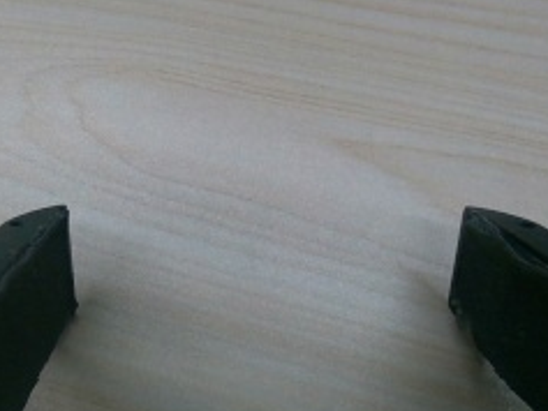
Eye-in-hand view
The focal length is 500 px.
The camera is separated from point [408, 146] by 12.7 centimetres.
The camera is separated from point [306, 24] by 14.5 centimetres.
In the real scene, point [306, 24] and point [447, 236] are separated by 7.2 centimetres, point to point.
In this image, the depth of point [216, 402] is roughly 9.4 centimetres.
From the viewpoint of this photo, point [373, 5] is 15.1 centimetres away.
